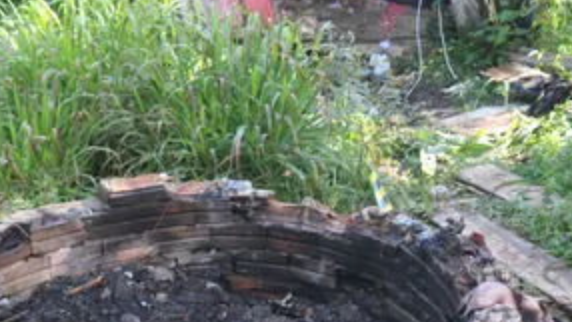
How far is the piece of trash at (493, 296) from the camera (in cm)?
282.6
